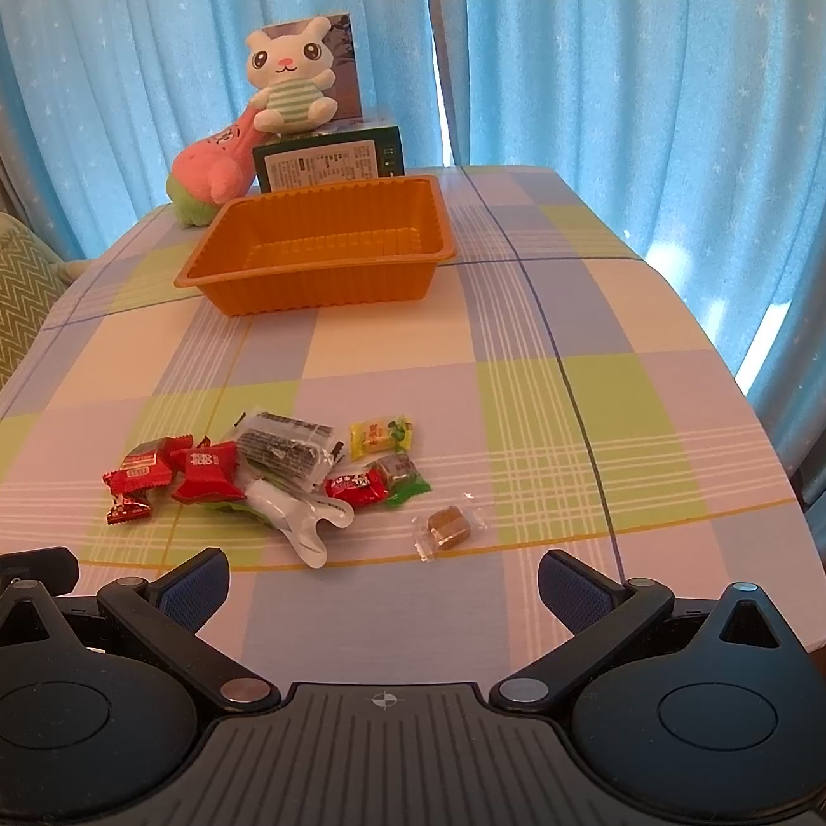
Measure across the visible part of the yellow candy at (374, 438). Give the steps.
Actual size ~ 4.4 cm
Endpoints: (349, 443), (412, 431)
Size in pixels = sqrt((412 - 349)**2 + (443 - 431)**2) = 64 px
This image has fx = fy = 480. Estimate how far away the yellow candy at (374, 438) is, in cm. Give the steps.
Depth = focal length * actual size / size in pixels = 480 * 4.4 / 64 = 33.0 cm
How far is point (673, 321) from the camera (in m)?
0.401
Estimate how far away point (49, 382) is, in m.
0.448
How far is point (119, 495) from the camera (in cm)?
30.8
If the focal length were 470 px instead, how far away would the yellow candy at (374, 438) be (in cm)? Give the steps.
Depth = focal length * actual size / size in pixels = 470 * 4.4 / 64 = 32.3 cm
